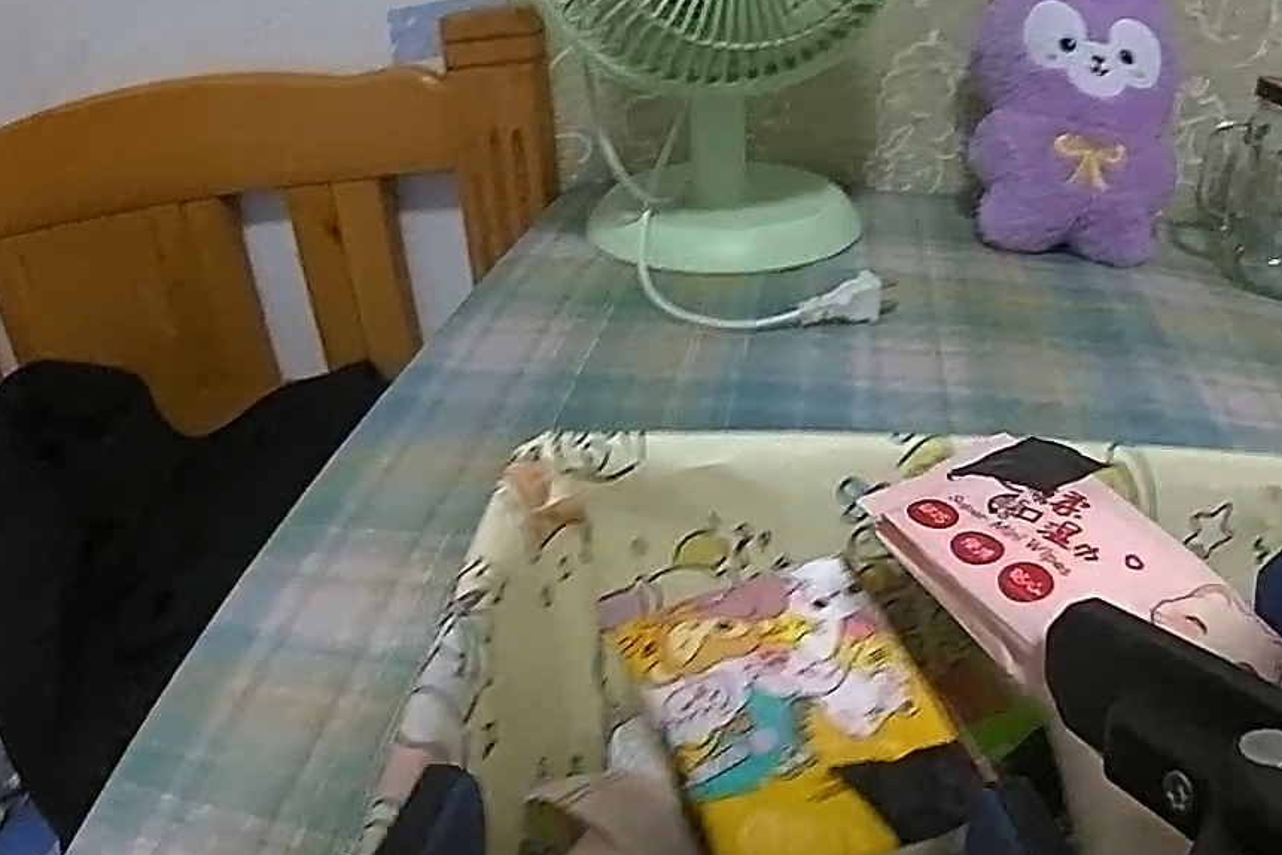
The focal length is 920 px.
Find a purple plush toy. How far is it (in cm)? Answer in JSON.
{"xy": [1077, 72], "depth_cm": 47.8}
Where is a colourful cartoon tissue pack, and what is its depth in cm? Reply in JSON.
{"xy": [821, 764], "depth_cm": 15.1}
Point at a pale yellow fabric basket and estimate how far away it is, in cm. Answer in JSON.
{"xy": [588, 516], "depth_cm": 20.1}
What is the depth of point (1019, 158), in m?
0.511
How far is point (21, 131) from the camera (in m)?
0.623
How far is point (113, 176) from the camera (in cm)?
65.0
